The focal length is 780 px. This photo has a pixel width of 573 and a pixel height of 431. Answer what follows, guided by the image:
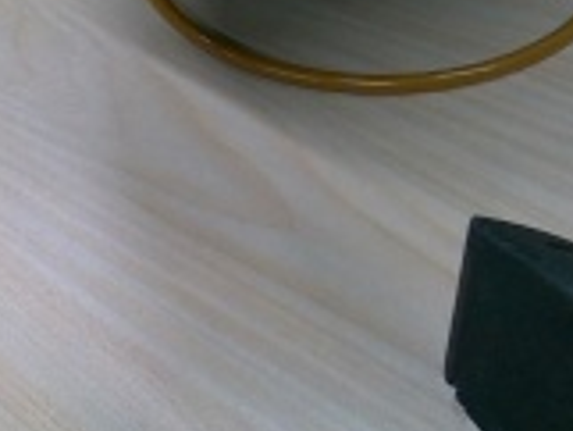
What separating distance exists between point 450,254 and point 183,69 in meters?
0.094

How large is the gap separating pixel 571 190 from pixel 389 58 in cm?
6.1

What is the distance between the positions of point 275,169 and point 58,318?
7.1 centimetres

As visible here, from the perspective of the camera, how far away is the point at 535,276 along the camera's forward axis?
0.091 metres

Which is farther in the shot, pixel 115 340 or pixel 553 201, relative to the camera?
pixel 553 201

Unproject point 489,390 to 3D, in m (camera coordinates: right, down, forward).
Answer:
(0.023, 0.020, 0.098)

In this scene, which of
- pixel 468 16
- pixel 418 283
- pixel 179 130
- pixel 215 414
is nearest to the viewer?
pixel 215 414

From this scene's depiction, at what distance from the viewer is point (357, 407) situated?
0.177 metres

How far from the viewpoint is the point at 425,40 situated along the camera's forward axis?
245 mm

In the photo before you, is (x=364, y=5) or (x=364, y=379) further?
(x=364, y=5)

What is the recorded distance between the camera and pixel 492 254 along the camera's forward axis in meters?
0.097

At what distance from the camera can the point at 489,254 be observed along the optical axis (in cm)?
9.7

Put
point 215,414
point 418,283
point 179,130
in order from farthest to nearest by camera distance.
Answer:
point 179,130 > point 418,283 > point 215,414

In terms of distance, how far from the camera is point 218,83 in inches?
9.15

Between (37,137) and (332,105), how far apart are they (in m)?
0.086

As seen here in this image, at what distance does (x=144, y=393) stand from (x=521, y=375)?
0.338 feet

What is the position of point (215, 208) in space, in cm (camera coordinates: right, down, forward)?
(-1.9, -0.2, 20.6)

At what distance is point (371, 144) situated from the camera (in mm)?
221

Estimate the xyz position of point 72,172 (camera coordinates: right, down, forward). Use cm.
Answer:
(-6.0, -1.2, 21.1)

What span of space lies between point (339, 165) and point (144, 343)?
7.3 cm

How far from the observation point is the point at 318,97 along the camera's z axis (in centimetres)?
23.1

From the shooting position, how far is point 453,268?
199 millimetres

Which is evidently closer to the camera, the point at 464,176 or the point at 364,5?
the point at 464,176
